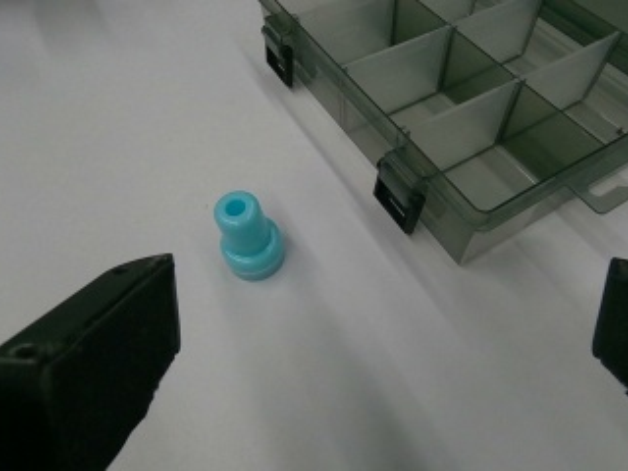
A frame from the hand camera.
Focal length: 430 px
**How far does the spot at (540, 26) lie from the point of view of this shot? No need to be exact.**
Roughly 0.23 metres from the viewpoint.

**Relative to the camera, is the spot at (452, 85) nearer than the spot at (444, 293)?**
No.

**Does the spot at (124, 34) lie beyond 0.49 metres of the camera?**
No.

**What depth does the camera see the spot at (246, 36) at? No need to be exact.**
The depth is 0.29 metres.

